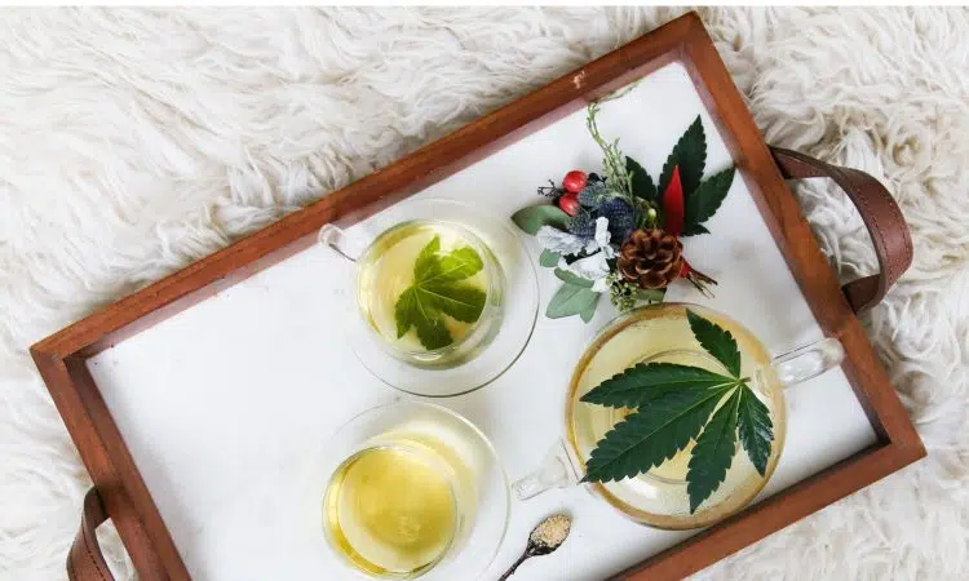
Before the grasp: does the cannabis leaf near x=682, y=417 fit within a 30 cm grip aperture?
Yes
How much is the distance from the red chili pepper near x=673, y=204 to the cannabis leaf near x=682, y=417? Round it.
~18 cm
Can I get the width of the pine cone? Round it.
5 cm
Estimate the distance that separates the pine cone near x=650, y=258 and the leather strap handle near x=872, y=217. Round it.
roughly 15 cm
